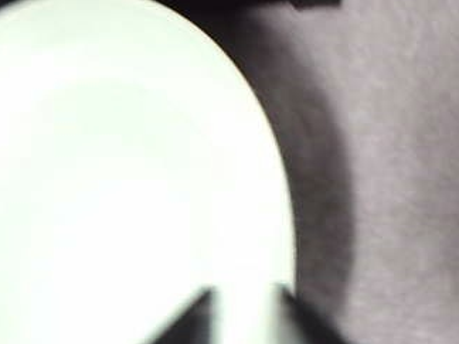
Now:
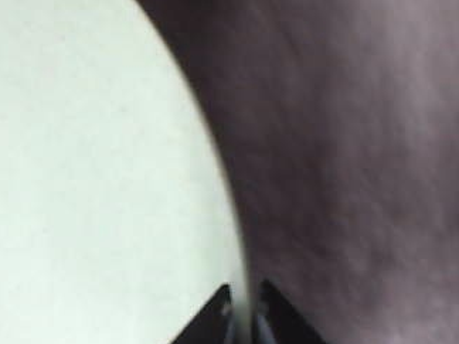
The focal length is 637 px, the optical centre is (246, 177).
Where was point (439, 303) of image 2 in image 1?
[424, 337]
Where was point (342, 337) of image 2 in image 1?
out of view
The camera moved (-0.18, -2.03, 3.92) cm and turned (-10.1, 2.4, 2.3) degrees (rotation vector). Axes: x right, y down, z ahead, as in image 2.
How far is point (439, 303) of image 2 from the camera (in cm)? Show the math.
In image 1: (424, 337)
Lens distortion: small
With the camera's turn undone = (424, 337) rotated by (10.1, -2.4, -2.3) degrees = (395, 214)
Disparity in y = 214 - 303 = -89 px
Pixels from centre = 214 - 177 = 37 px
Depth = (focal length × move down - pixels from centre × move ahead) / disparity = (637 × (-2.03) - 37 × 3.92) / (-89) = (-1293.11 - 145.04) / (-89) = -1438.15 / (-89) = 16.2 cm
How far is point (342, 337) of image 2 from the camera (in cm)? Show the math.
In image 1: out of view, so can't triangulate
Depth by eye ≈ 17.0 cm
